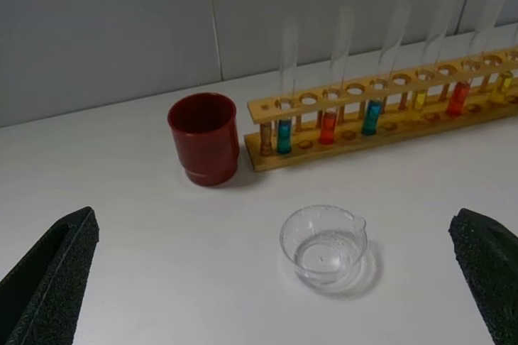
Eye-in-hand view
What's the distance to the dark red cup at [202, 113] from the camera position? About 57.2 centimeters.
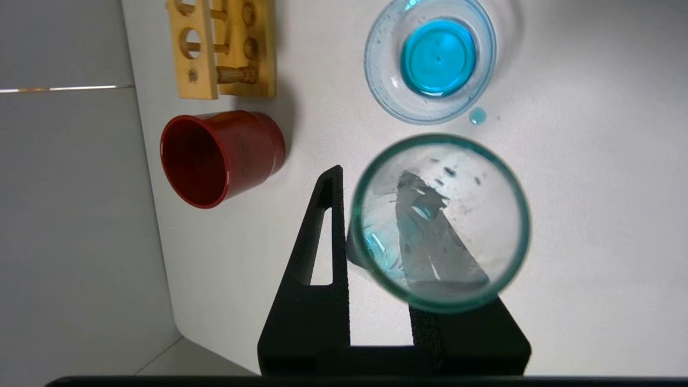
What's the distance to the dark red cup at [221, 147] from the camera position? About 27.4 centimeters.
